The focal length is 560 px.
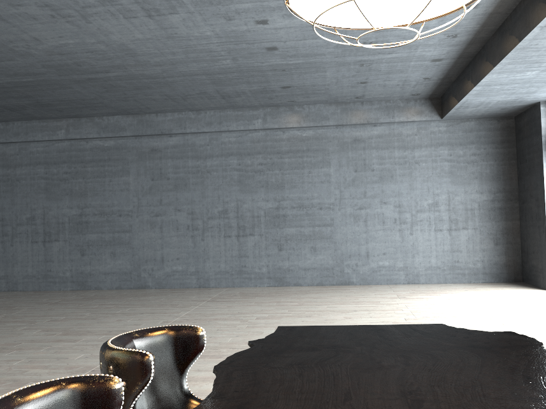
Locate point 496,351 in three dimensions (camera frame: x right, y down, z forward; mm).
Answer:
(939, 618, 2383)

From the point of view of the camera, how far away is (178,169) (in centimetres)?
1396

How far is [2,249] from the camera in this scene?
14407 millimetres

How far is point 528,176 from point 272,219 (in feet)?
19.0

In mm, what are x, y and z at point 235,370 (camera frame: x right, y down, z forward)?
(-146, 645, 2189)

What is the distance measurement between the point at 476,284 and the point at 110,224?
8867 mm

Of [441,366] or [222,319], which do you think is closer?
[441,366]

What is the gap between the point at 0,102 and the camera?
40.1 ft

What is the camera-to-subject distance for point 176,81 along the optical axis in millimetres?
10963

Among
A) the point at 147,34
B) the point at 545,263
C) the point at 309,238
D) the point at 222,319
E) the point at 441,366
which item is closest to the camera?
the point at 441,366

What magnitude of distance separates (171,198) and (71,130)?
3081mm

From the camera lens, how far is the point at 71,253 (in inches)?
559

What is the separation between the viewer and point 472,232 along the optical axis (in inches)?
517

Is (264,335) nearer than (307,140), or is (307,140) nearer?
(264,335)

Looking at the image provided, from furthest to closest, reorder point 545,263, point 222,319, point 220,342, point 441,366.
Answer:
point 545,263
point 222,319
point 220,342
point 441,366

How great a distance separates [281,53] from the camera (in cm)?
941

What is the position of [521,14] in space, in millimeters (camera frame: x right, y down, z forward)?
(3269, -2498, 7483)

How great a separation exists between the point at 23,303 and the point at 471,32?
395 inches

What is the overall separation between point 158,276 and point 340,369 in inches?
481

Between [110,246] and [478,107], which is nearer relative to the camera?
[478,107]

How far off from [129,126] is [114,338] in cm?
1254

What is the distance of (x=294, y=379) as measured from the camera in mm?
2040

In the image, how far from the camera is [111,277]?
1406 cm
